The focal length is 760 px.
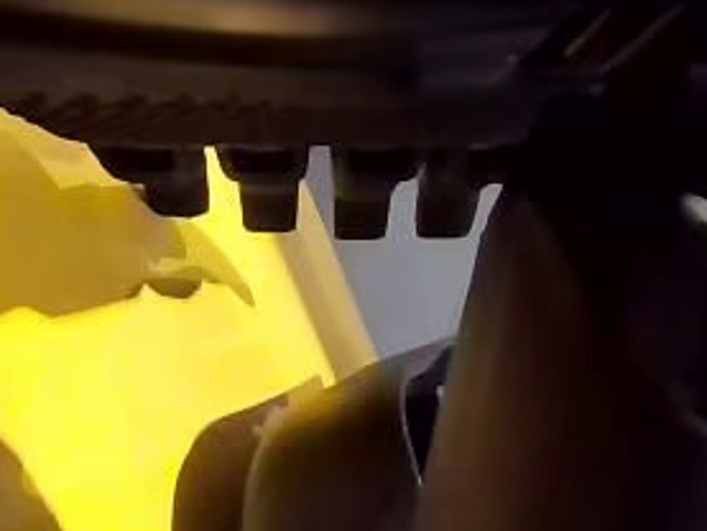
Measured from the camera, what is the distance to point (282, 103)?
70mm

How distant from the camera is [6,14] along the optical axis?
0.171 ft

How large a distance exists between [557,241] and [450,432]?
22 mm

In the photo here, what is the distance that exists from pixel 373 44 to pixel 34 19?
0.024 meters

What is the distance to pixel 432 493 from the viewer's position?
71mm

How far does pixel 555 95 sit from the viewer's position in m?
0.065

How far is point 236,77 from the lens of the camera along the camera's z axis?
0.062m

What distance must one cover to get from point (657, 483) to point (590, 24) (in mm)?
31

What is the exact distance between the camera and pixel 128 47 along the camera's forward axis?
0.056m

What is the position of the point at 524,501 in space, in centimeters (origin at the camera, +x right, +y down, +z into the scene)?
(1.3, 1.8, 5.8)

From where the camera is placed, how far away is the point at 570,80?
0.063m

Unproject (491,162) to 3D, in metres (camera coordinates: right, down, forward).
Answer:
(0.018, -0.014, 0.103)

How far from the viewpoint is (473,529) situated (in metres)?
0.064

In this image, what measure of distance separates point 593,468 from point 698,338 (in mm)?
12

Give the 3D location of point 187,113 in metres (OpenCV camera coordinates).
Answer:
(-0.016, -0.015, 0.074)

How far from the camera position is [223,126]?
78 mm
